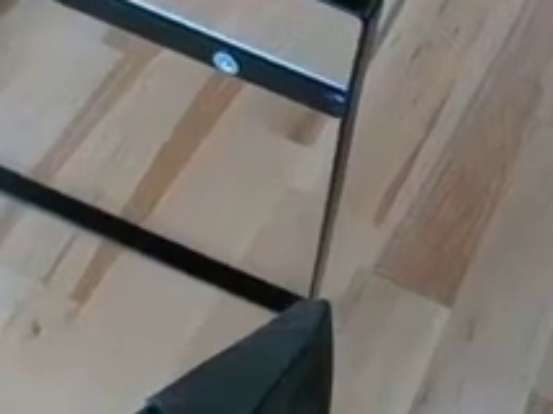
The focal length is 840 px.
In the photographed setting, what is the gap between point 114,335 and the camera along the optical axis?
0.344 metres

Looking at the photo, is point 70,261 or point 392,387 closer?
point 392,387

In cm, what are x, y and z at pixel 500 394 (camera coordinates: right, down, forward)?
(9.2, 7.8, 33.4)

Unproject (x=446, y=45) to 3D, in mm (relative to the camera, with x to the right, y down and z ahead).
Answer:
(89, -85, 430)

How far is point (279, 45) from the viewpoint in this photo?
0.758ft

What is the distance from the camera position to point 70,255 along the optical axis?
1.184 feet

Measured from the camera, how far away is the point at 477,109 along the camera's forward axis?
409 mm

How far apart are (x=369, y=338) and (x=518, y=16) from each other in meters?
0.210

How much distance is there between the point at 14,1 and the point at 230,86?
112 millimetres

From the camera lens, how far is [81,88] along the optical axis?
40.4 centimetres

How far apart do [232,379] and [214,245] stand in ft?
0.932

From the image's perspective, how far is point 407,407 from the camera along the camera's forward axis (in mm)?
332

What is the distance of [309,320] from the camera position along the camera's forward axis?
99 mm

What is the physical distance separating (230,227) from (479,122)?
13.4 centimetres

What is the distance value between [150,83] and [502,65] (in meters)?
0.177

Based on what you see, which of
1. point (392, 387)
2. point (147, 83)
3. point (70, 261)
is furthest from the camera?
point (147, 83)

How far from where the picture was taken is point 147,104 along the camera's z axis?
0.402m

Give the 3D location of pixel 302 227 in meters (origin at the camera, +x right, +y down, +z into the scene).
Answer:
(0.013, 0.009, 0.371)

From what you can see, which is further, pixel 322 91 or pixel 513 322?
pixel 513 322

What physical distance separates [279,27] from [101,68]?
195 millimetres

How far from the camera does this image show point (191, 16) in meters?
0.235

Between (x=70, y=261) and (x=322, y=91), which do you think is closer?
(x=322, y=91)

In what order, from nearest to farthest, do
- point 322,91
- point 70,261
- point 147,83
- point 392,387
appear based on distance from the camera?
point 322,91, point 392,387, point 70,261, point 147,83
